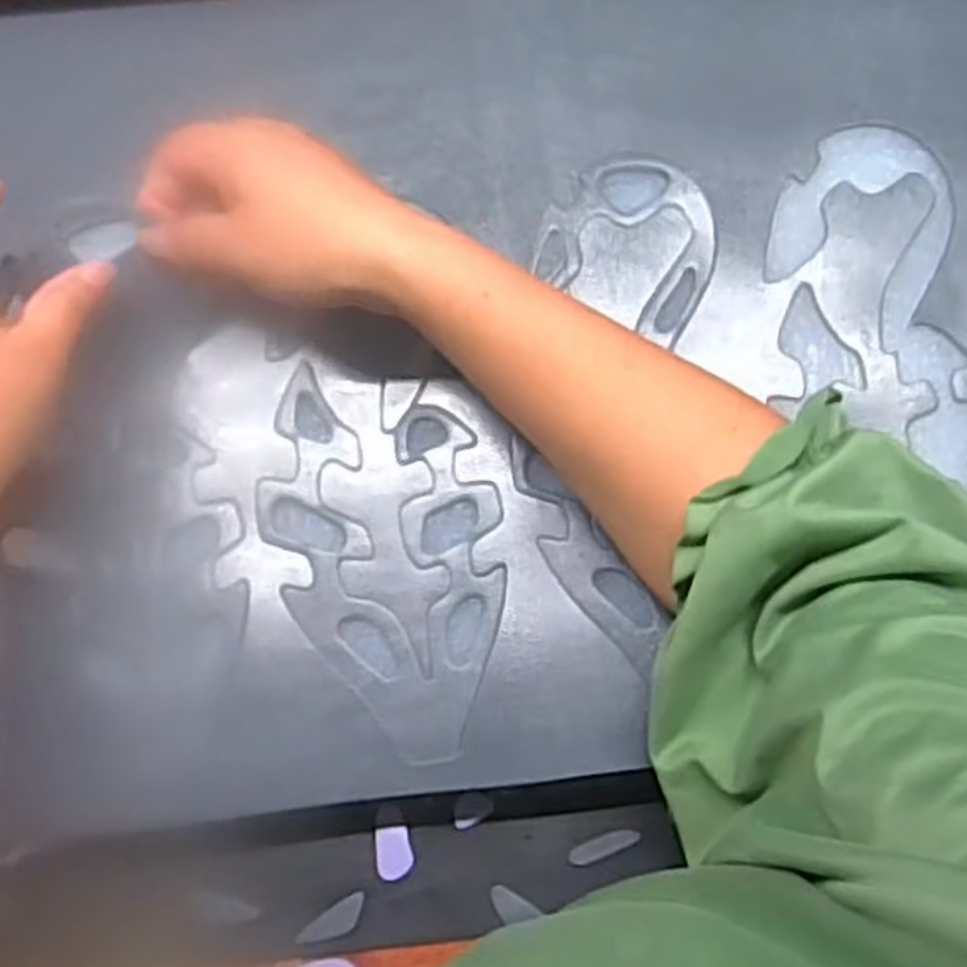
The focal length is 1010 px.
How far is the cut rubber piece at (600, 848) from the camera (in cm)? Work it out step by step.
Endpoints: (568, 862), (639, 832)
Actual size ≈ 3.5 cm
Size in the image = sqrt((639 - 568)^2 + (862 - 832)^2) = 77 px
Depth = focal length * actual size / size in the image = 1010 * 3.5 / 77 = 45.9 cm
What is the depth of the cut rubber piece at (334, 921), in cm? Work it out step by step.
Endpoints: (296, 943), (365, 895)
Actual size ≈ 3.8 cm
Size in the image = sqrt((365 - 296)^2 + (943 - 895)^2) = 84 px
Depth = focal length * actual size / size in the image = 1010 * 3.8 / 84 = 45.7 cm
